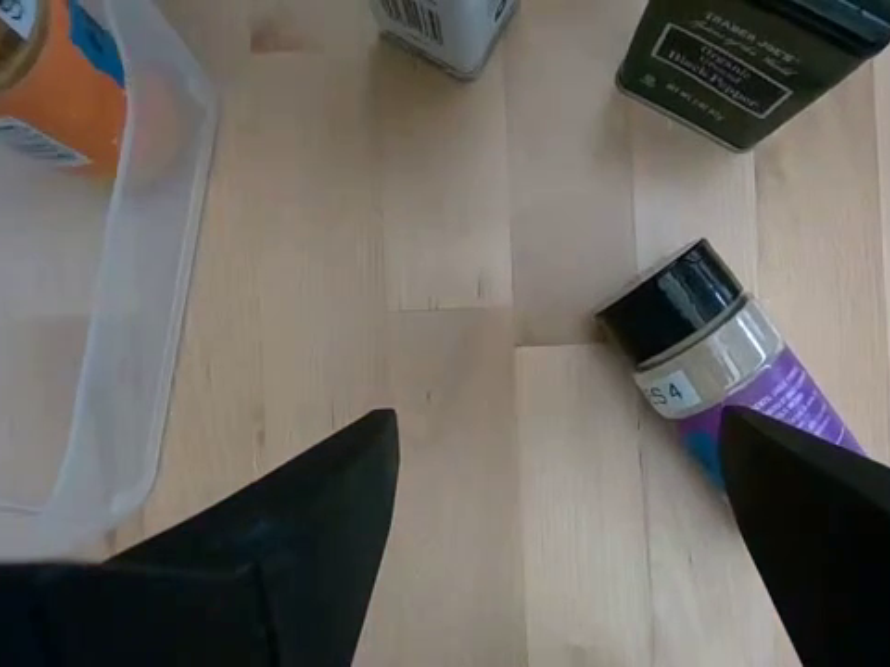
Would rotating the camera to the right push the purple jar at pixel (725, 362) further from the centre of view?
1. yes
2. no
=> 2
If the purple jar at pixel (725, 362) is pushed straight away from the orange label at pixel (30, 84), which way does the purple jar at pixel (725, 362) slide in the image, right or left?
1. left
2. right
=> 2
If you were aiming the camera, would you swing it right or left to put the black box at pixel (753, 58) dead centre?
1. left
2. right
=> 2
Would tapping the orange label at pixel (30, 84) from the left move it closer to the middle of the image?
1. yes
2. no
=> 1
